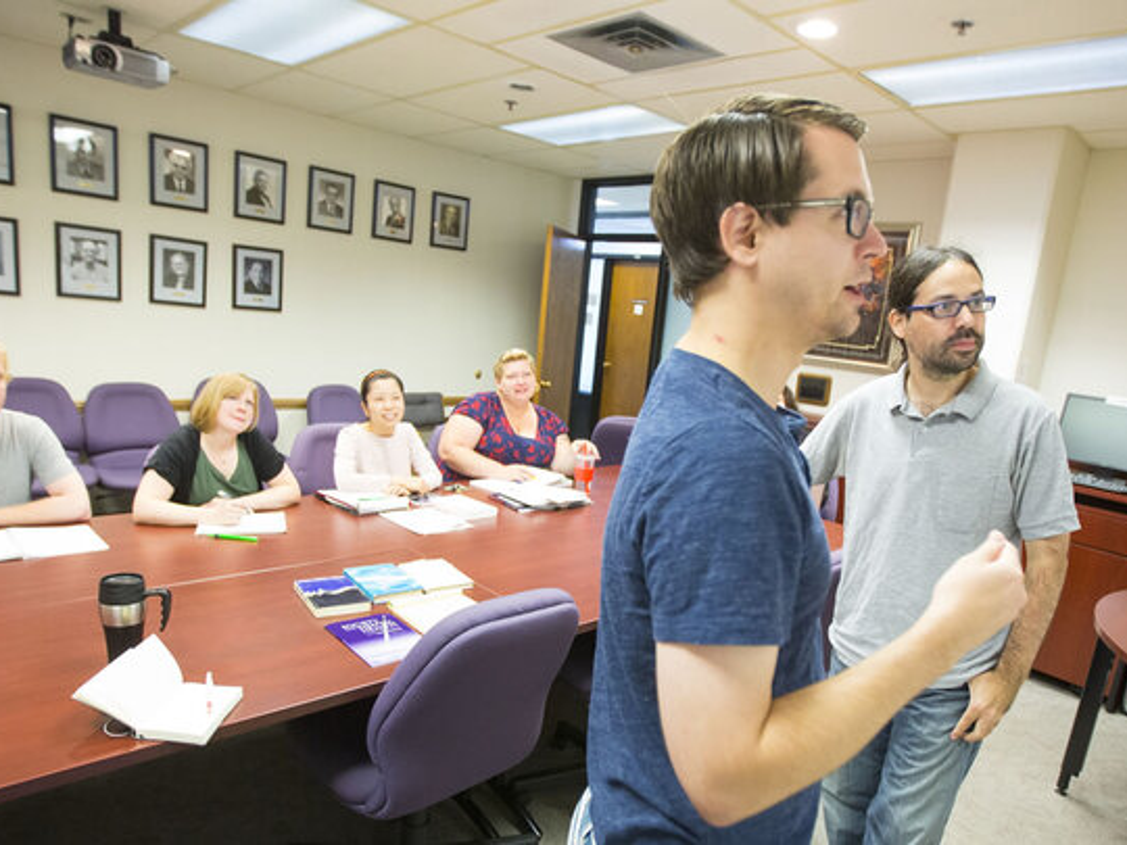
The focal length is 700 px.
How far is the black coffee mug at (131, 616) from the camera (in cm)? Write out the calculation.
Endpoints: (111, 573), (111, 662)
Physical size ≈ 16.7 cm
Apparent size = 662 − 573 = 89 px
Distance from the camera = focal length × physical size / apparent size = 700 × 16.7 / 89 = 131.3 cm
